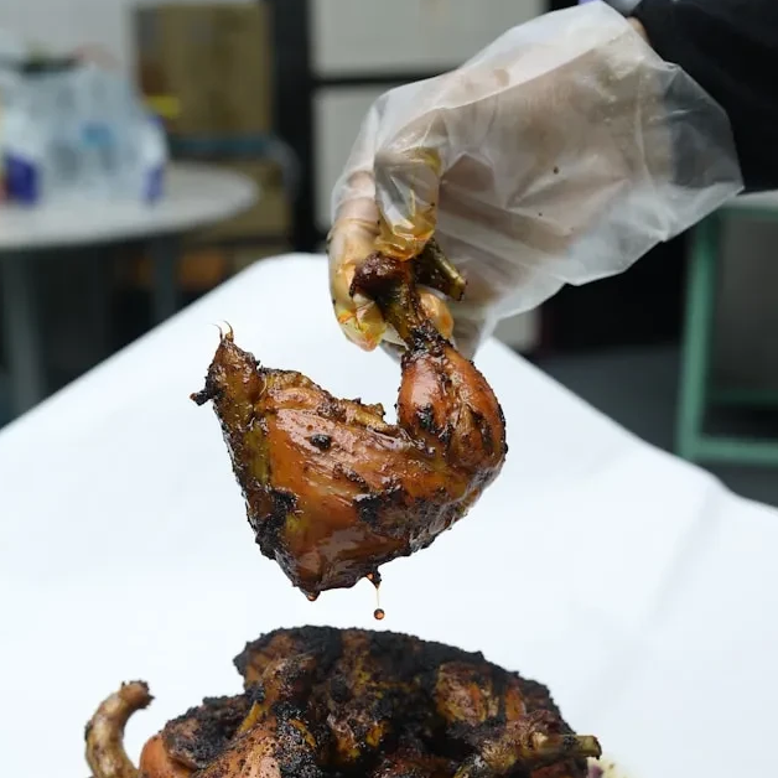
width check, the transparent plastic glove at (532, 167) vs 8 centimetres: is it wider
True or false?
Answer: True.
